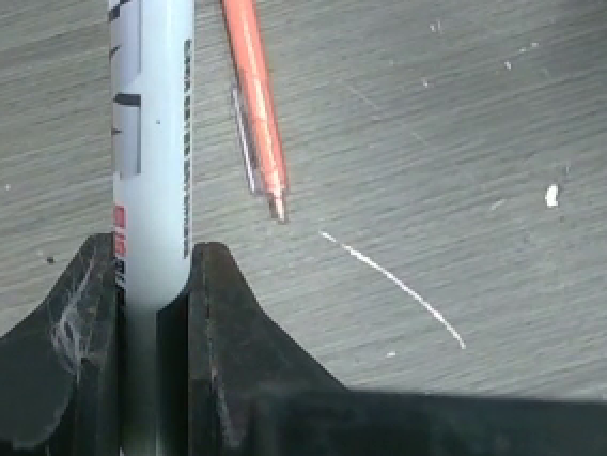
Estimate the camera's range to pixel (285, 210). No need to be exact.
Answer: 348mm
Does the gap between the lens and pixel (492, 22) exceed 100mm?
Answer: yes
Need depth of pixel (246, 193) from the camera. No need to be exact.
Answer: 344mm
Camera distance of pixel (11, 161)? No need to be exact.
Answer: 325mm
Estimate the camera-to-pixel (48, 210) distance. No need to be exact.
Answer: 332mm
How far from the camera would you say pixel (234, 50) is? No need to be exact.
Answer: 327mm
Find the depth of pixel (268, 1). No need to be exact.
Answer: 332mm
